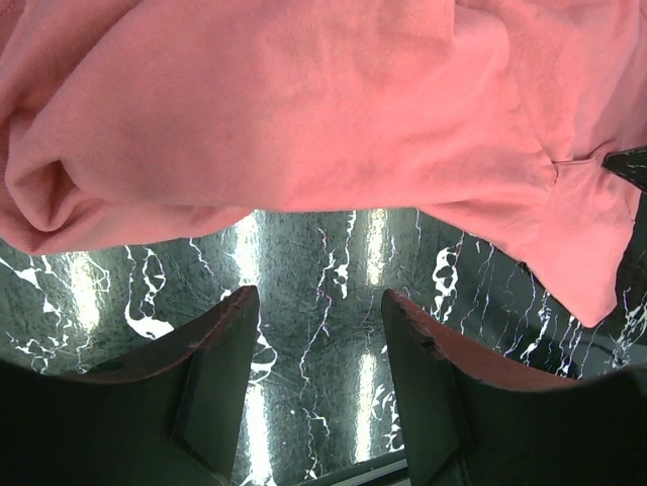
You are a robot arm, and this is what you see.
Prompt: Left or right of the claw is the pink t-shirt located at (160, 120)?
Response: left

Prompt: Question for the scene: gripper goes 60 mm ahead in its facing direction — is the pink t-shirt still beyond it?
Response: yes

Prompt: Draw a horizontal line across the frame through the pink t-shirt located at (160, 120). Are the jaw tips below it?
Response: yes

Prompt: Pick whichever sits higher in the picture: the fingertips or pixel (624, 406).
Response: the fingertips

